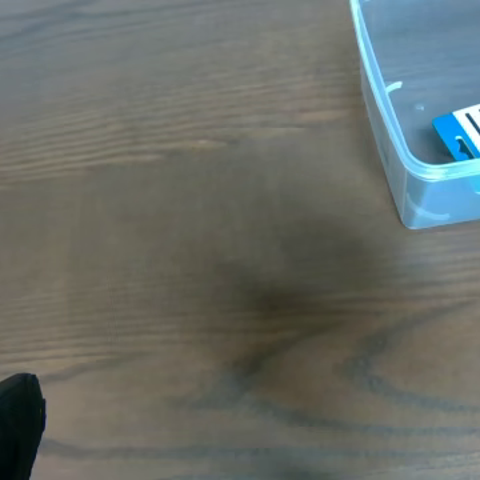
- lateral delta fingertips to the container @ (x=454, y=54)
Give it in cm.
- right by 16.6 centimetres
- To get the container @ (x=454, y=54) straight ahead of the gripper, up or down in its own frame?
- up
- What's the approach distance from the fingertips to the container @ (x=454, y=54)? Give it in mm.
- 379 millimetres
